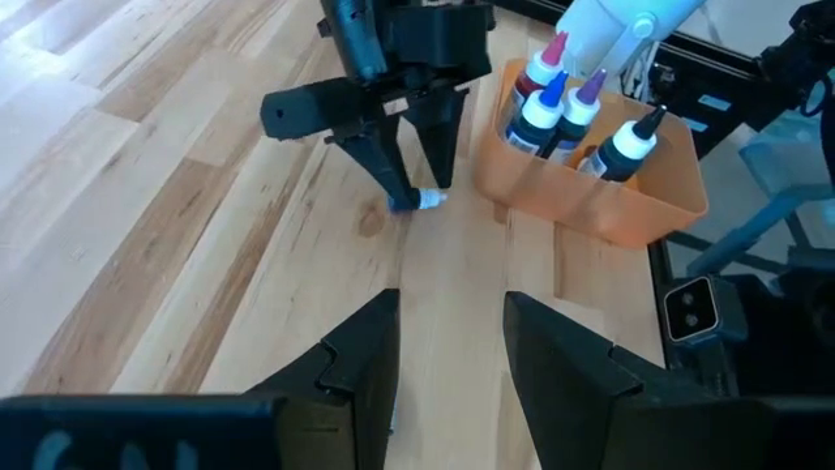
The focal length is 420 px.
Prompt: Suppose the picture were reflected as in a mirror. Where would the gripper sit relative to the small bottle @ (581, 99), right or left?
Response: right

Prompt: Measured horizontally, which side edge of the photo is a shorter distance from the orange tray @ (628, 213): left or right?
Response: right

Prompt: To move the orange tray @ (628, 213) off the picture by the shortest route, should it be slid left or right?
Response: right

